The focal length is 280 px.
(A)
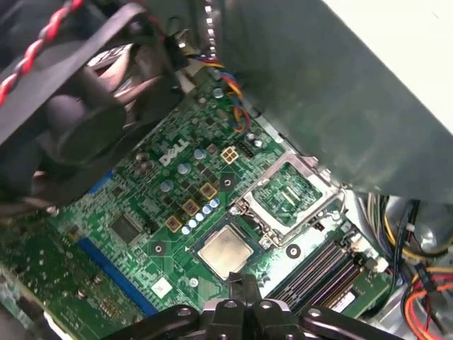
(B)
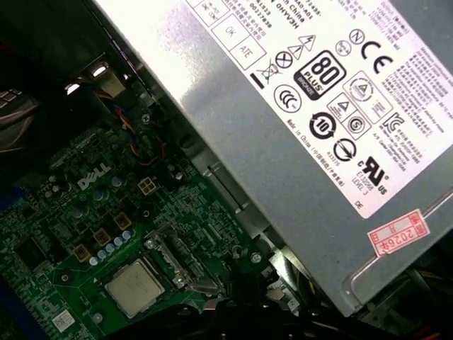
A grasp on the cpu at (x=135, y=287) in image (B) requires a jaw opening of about 33mm.
